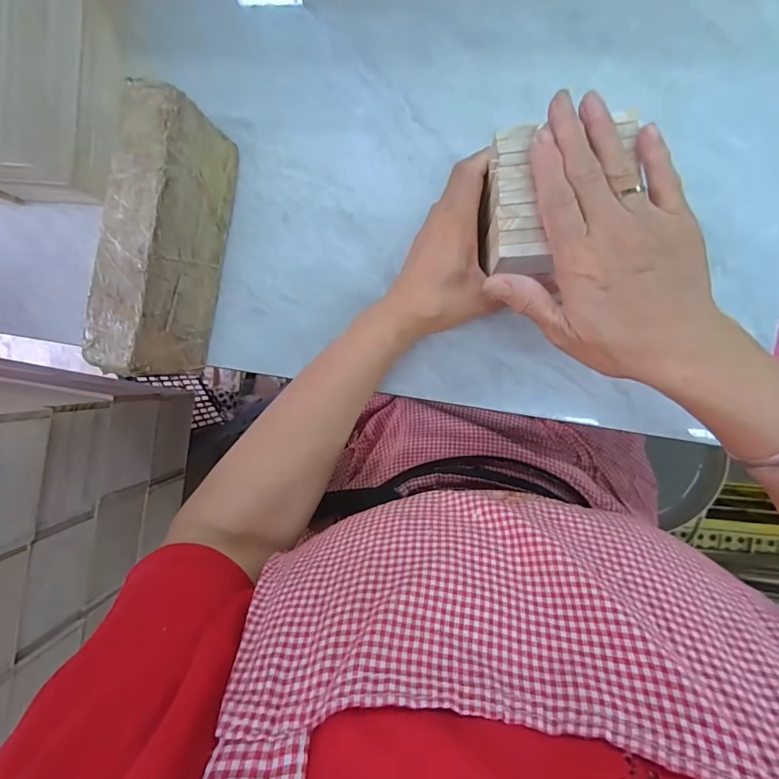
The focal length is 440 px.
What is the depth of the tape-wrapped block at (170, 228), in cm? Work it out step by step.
Opposite edges: (178, 89), (131, 375)
True span ≈ 24.3 cm
Apparent span = sqrt((178 - 131)^2 + (375 - 89)^2) = 290 px
Distance = focal length * true span / apparent span = 440 * 24.3 / 290 = 36.9 cm
